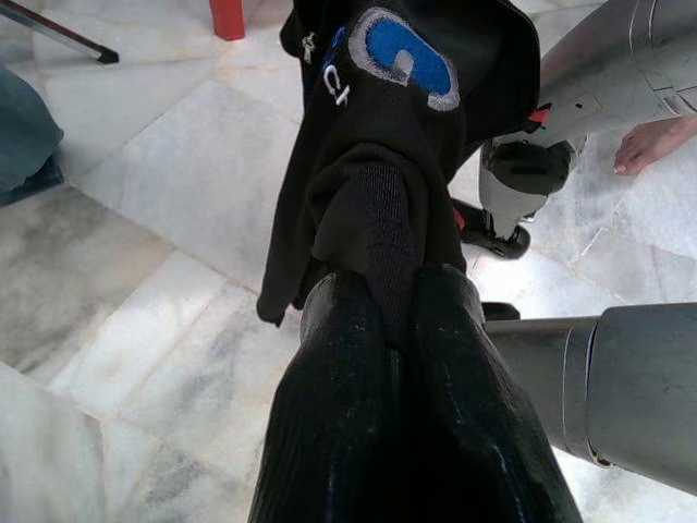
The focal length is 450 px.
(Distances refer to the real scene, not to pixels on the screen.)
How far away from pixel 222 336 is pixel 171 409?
0.133m

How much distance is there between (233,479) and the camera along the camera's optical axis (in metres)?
0.664

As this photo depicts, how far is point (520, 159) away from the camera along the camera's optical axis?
434mm

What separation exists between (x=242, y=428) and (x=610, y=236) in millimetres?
722

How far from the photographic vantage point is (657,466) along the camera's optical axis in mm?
186

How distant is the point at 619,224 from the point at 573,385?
70.7 centimetres

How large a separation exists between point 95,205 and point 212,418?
41.6 cm

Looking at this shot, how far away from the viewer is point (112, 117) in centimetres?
79.5

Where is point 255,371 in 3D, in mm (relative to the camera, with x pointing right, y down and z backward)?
(-150, 174, -701)

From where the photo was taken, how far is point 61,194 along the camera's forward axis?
29.64 inches

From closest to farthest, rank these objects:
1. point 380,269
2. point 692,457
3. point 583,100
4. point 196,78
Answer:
point 380,269 < point 692,457 < point 583,100 < point 196,78

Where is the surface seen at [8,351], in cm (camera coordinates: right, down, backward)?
(-53.4, 13.9, -68.2)

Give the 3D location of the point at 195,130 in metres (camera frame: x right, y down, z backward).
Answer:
(-0.280, -0.242, -0.794)

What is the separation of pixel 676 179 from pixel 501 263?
0.402 m

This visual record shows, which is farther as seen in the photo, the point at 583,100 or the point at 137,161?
the point at 137,161

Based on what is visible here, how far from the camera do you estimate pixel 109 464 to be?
653 mm

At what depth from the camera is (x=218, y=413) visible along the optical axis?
0.683 meters

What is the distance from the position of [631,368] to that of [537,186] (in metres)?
0.292

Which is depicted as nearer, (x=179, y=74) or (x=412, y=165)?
(x=412, y=165)

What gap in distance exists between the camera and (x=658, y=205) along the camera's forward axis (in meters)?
0.811

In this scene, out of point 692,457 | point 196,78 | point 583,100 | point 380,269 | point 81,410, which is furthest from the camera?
point 196,78

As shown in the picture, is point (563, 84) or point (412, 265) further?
point (563, 84)

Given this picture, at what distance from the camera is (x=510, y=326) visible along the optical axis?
0.907ft
